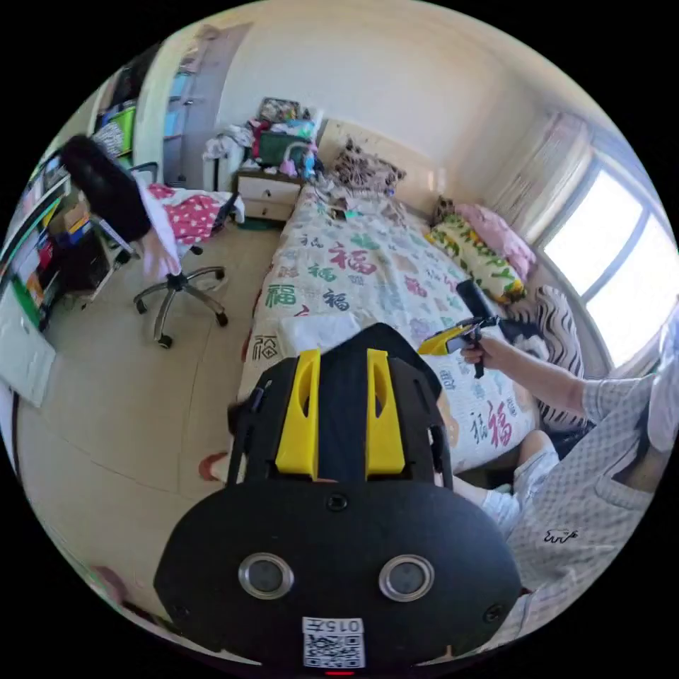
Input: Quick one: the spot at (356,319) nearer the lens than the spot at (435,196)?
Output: Yes.
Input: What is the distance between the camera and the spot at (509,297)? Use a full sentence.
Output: From the lens, the spot at (509,297) is about 4.3 feet away.
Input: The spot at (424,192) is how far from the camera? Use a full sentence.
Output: The spot at (424,192) has a depth from the camera of 5.4 feet.
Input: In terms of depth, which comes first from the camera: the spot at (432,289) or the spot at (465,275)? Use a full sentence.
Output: In the depth comparison of the spot at (432,289) and the spot at (465,275), the closer one is the spot at (432,289).
